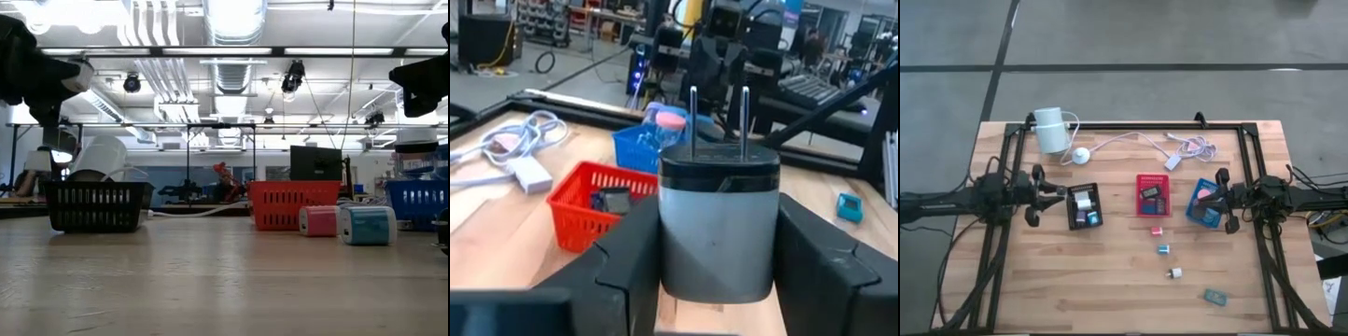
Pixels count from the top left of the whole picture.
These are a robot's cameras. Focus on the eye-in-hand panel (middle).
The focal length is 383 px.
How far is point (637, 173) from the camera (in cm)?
46.1
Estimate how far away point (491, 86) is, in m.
3.79
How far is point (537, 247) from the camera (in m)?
0.38
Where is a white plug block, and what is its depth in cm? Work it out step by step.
Location: (719, 236)
Opposite edges: (661, 221), (776, 221)
Size in the image = 776 - 661 = 115 px
Real size ≈ 2.6 cm
Depth = focal length * real size / size in the image = 383 * 2.6 / 115 = 8.7 cm
